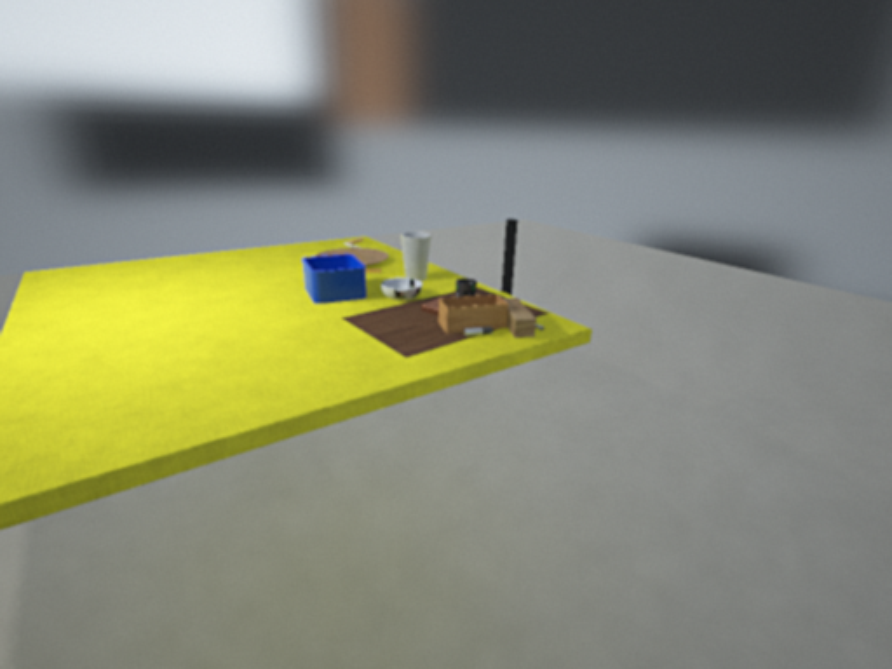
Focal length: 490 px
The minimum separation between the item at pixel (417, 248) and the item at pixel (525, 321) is 269 mm.
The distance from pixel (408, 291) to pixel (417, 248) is 155 mm.
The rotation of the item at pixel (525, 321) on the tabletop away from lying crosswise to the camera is 82°.
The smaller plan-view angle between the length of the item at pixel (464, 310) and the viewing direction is 73°.
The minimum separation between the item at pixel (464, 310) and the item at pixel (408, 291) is 127 mm.
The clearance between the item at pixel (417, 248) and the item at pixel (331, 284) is 116 mm.
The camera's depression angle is 23°.
